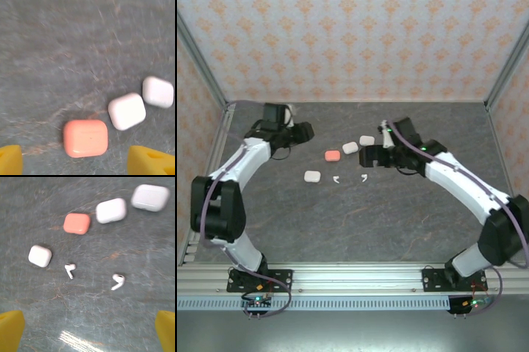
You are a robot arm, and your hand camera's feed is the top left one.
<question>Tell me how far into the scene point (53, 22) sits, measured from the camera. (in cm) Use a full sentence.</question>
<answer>From where the picture was taken, point (53, 22) is about 27.3 centimetres away.</answer>
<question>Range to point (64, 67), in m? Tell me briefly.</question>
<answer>Along the camera's viewing axis, point (64, 67) is 0.269 metres out.</answer>
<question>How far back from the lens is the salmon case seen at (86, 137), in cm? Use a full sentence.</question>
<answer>Relative to the camera, the salmon case seen at (86, 137) sits at a depth of 24.4 centimetres.</answer>
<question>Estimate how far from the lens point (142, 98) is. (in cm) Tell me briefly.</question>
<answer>Point (142, 98) appears at a camera distance of 33.1 centimetres.</answer>
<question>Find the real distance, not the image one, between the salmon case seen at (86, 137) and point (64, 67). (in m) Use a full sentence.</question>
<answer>Taking depth into account, the salmon case seen at (86, 137) and point (64, 67) are 0.096 metres apart.</answer>
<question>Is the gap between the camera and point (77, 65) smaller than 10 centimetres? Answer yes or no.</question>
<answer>no</answer>
